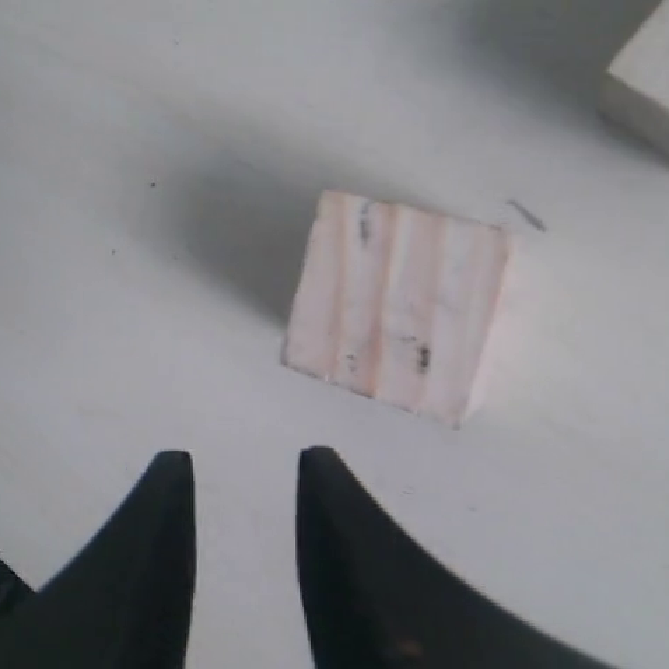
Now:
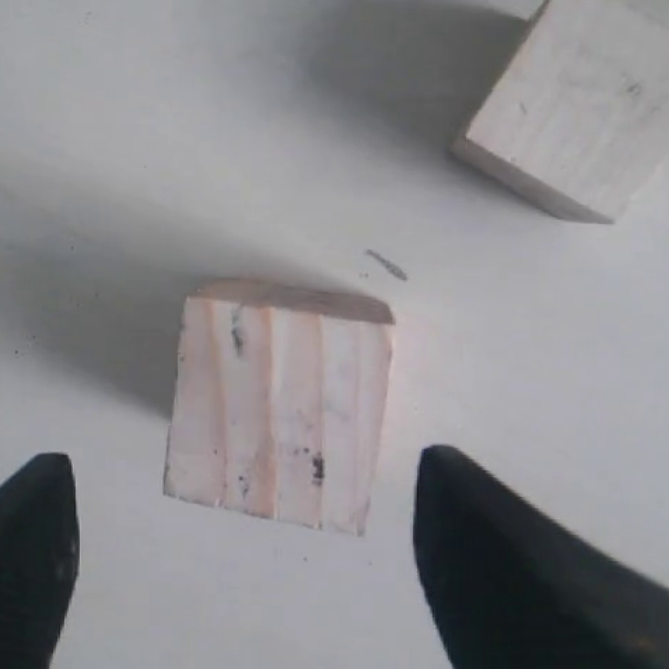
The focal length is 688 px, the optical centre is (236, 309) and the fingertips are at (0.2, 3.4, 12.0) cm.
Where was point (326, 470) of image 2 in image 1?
[431, 361]
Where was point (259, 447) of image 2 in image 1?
[371, 331]
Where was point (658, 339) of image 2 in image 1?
out of view
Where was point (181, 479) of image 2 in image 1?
[297, 353]
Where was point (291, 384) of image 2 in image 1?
[408, 277]
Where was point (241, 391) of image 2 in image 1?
[361, 278]
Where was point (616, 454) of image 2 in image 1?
out of view
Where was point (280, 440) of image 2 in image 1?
[391, 327]
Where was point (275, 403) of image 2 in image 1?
[390, 293]
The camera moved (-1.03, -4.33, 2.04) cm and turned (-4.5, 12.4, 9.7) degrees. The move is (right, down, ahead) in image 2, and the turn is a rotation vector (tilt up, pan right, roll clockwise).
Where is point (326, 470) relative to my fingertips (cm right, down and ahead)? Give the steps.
Match in image 1: (431, 361)
Lens distortion: small
With the camera's turn undone = (431, 361) rotated by (4.5, -12.4, -9.7) degrees = (279, 286)
Shift in y = 286 - 470 = -184 px
Pixels from centre = 286 - 309 = -23 px
Depth = (focal length · move down - pixels from centre · move ahead) / shift = (688 · (-4.33) - (-23) · 2.04) / (-184) = (-2979.04 - (-46.92)) / (-184) = -2932.12 / (-184) = 15.9 cm
Right of the camera = (x - centre x) · depth / focal length = (326 - 236) · 15.9 / 688 = 2.1 cm
Down from the camera = (y - centre y) · depth / focal length = (470 - 309) · 15.9 / 688 = 3.7 cm
From the fingertips = (right, down, depth) - fingertips = (2.1, 3.7, 15.9) - (0.2, 3.4, 12.0) = (1.9, 0.3, 3.9) cm
Is that point where the fingertips would close? no
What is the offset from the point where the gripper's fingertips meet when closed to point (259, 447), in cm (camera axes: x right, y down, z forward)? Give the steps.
Match in image 1: (371, 331)
Lens distortion: small
With the camera's turn undone = (371, 331) rotated by (4.5, -12.4, -9.7) degrees = (218, 267)
Shift in y = 267 - 447 = -180 px
Pixels from centre = 267 - 309 = -42 px
Depth = (focal length · move down - pixels from centre · move ahead) / shift = (688 · (-4.33) - (-42) · 2.04) / (-180) = (-2979.04 - (-85.68)) / (-180) = -2893.36 / (-180) = 16.1 cm
Right of the camera = (x - centre x) · depth / focal length = (259 - 236) · 16.1 / 688 = 0.5 cm
Down from the camera = (y - centre y) · depth / focal length = (447 - 309) · 16.1 / 688 = 3.2 cm
From the fingertips = (right, down, depth) - fingertips = (0.5, 3.2, 16.1) - (0.2, 3.4, 12.0) = (0.3, -0.2, 4.1) cm
Is that point where the fingertips would close? no
